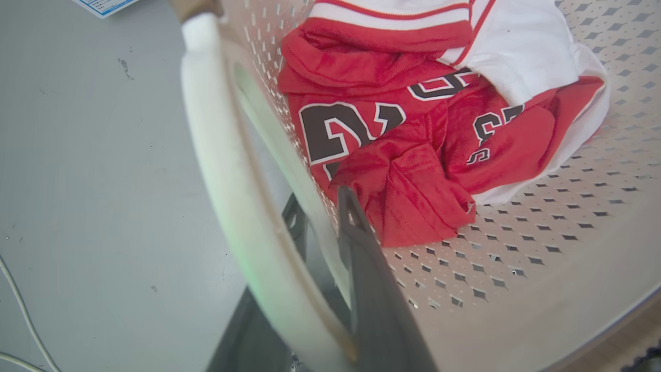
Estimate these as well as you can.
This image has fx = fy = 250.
From where the picture was taken, the point at (517, 122) is about 0.19 m away.
Seen from the camera, the point at (415, 160) lies at a depth of 0.20 m.
The camera is separated from the point at (447, 148) by 0.20 m.
In the real scene, the point at (461, 189) and the point at (447, 148) are separated by 0.03 m, point to point.
The z-distance from the camera to the point at (461, 189) is 0.19 m.
From the lens, the point at (511, 121) is about 0.19 m away.
